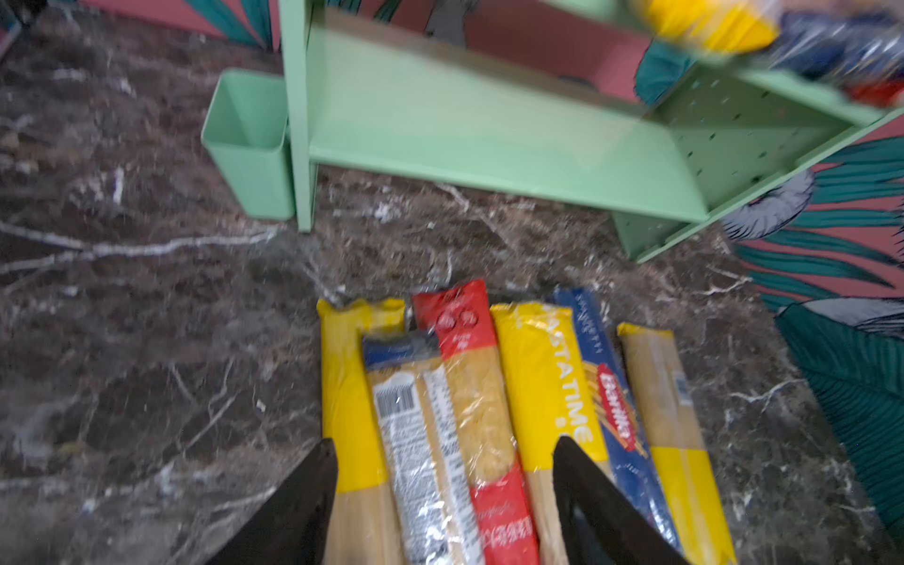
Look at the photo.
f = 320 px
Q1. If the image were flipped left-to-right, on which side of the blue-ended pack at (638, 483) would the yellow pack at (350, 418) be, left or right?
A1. right

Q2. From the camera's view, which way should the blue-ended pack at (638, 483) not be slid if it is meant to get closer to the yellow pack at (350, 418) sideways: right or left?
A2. right

